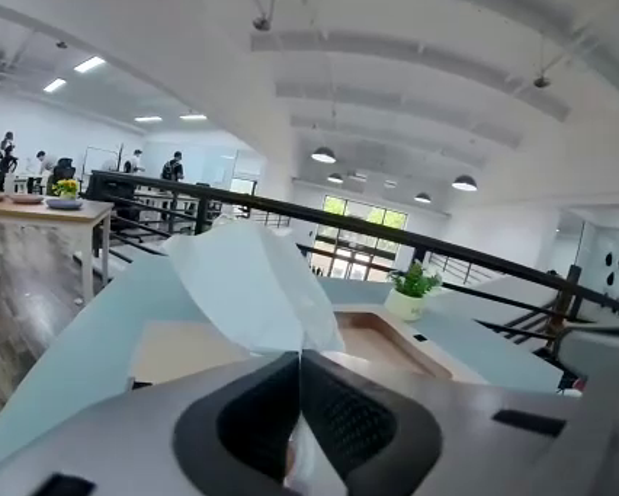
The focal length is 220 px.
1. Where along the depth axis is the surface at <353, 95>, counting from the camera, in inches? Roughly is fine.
160
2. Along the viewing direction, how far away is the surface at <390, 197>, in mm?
6434
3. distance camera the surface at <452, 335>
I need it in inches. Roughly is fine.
24
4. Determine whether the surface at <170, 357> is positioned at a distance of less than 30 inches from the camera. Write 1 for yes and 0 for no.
1
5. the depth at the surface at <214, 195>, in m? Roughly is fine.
1.34
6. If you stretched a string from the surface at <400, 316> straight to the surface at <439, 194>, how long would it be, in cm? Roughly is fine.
683
